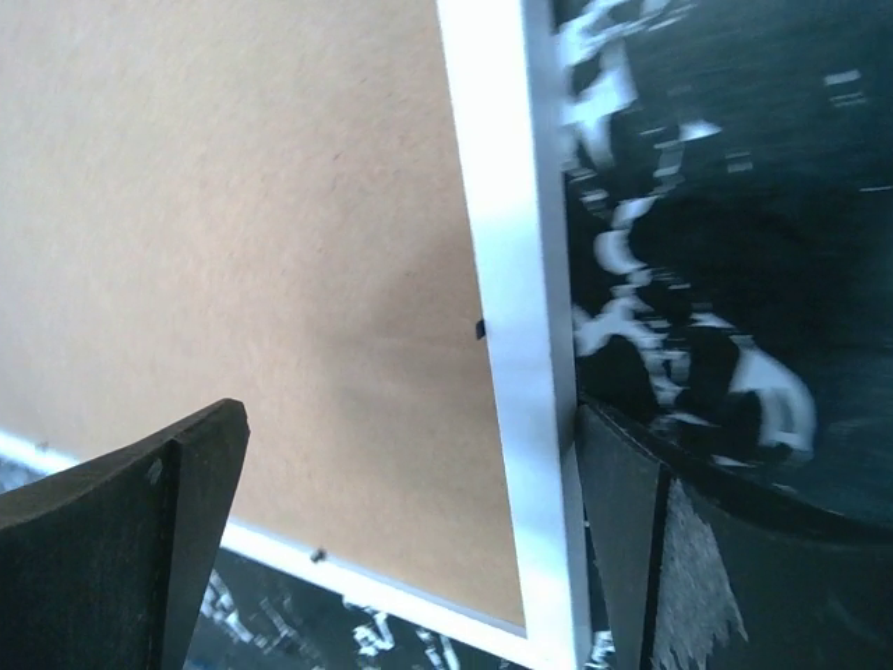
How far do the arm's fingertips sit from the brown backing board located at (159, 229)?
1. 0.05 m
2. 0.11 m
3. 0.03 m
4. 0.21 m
2. 0.11 m
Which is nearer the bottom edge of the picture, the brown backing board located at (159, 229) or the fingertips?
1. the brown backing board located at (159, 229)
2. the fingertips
2. the fingertips
